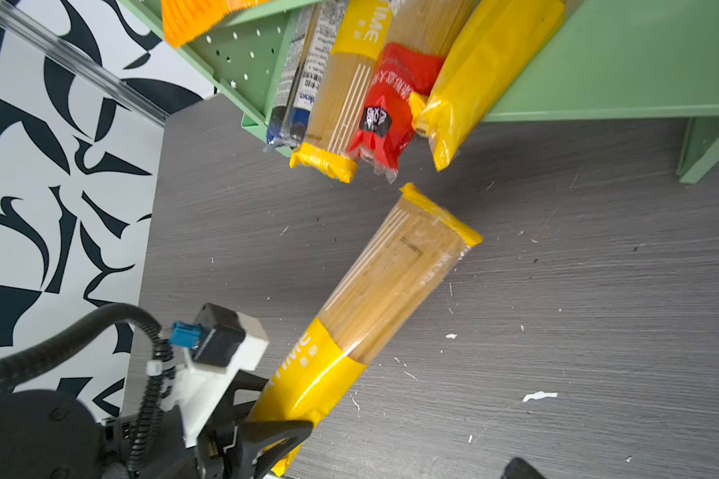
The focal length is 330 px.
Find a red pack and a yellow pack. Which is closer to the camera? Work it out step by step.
Red pack: pixel (406, 72), depth ≈ 30.8 cm
Yellow pack: pixel (513, 24), depth ≈ 26.8 cm
Comparison: 26.8 < 30.8
Answer: yellow pack
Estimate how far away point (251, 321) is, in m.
0.25
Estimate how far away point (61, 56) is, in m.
0.69
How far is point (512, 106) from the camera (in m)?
0.30
